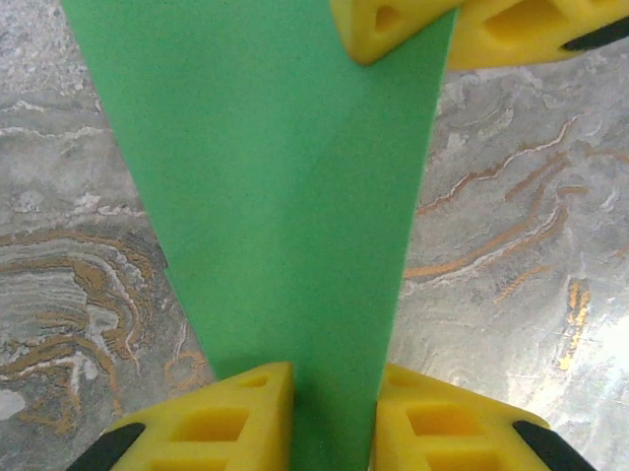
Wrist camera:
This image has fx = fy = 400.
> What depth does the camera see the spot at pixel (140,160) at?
10.8cm
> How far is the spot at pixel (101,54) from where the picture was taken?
11.3cm
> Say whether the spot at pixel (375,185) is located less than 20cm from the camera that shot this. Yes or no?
yes
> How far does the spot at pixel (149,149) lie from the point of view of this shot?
10.8cm
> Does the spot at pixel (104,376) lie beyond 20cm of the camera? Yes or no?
no
